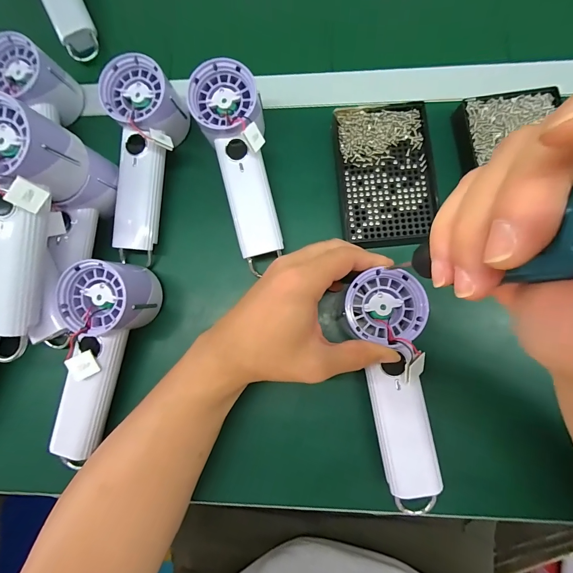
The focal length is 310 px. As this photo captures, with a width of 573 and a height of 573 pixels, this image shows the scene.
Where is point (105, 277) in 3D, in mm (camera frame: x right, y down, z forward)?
(-155, -8, 265)

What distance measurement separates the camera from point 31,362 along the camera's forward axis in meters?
0.338

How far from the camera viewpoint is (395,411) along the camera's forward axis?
24.3 cm

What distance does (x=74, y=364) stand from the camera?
258 mm

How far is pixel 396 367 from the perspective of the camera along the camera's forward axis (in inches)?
9.55

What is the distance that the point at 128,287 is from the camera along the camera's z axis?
10.04 inches

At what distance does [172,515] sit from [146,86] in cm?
37.2

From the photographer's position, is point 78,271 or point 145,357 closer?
point 78,271

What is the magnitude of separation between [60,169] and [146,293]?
0.117 meters

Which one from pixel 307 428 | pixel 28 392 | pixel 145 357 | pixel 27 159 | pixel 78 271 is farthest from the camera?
pixel 28 392

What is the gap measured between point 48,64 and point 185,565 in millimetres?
582

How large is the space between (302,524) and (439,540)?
0.178 m

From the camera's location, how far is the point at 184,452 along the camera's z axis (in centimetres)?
22.6

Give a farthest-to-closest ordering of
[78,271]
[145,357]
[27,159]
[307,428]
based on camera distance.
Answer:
[145,357] → [307,428] → [78,271] → [27,159]

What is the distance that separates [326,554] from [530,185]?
40.9cm

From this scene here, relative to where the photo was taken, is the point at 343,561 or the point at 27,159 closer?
the point at 27,159

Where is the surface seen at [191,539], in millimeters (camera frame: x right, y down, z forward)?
(-123, 328, 401)

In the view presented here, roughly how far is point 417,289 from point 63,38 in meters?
0.464

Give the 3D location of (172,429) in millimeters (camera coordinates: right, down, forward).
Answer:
(-82, 102, 222)

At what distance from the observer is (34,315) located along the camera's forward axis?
0.249 m

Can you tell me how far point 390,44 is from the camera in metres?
0.703

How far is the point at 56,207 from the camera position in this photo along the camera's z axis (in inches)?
10.97

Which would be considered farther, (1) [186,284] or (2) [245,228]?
(1) [186,284]
